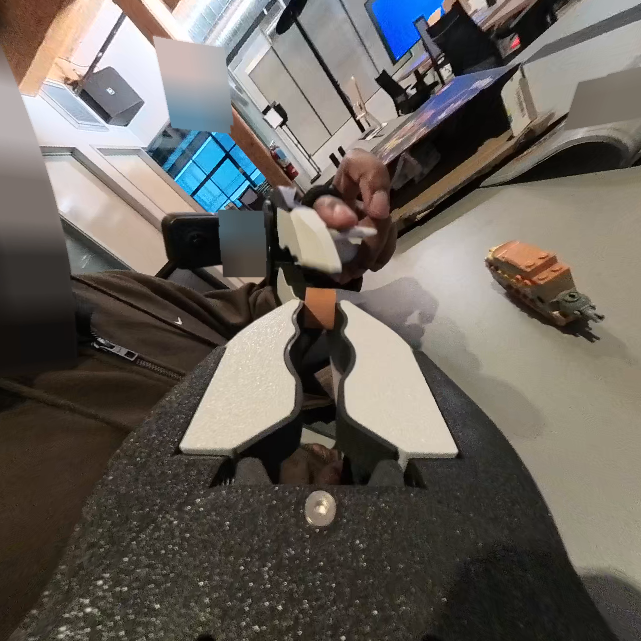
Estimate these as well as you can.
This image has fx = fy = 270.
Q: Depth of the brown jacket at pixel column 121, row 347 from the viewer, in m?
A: 0.277m
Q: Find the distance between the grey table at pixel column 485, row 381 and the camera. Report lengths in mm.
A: 187mm
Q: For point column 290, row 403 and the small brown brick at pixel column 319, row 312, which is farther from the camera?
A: the small brown brick at pixel column 319, row 312
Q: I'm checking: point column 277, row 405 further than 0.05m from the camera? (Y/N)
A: Y
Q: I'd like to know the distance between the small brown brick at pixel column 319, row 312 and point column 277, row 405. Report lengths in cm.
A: 6.1cm
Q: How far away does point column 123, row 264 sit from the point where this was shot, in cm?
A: 222.2cm
